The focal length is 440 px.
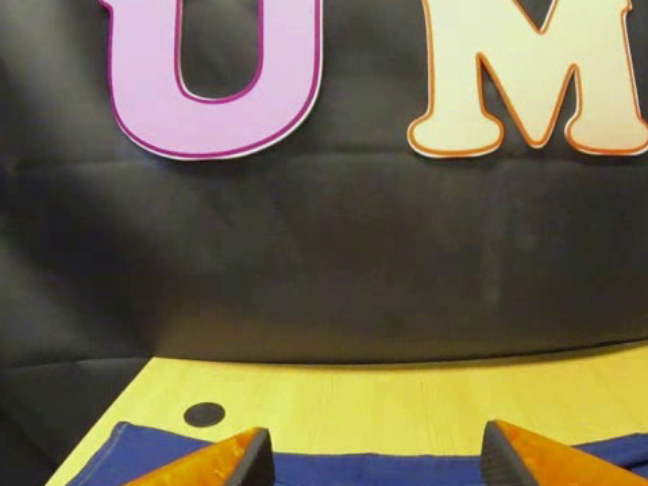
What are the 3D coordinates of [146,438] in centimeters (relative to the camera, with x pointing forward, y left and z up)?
(42.3, 21.1, -25.1)

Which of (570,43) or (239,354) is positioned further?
(239,354)

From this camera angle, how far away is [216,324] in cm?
58.1

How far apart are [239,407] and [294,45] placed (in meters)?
0.494

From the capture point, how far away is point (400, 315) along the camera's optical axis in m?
0.549

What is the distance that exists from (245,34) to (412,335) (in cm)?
48.1

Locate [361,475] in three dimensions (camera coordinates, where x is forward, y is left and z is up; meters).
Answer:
(0.346, -0.029, -0.245)

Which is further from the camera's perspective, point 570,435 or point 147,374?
point 147,374

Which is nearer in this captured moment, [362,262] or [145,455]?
[145,455]

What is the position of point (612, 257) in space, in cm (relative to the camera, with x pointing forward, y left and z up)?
(50.2, -39.7, -2.1)

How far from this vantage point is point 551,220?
0.491 metres

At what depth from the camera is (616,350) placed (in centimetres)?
53.3

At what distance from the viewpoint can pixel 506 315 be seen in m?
0.539

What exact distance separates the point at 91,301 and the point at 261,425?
12.80 inches

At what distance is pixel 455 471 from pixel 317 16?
21.85 inches

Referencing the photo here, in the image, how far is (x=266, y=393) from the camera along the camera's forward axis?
53.2cm

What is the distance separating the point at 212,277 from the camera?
54.8 cm

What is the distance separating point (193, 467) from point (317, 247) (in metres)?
0.416

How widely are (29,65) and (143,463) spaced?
1.927ft

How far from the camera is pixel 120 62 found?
0.455 meters

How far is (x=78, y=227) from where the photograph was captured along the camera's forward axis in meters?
0.530
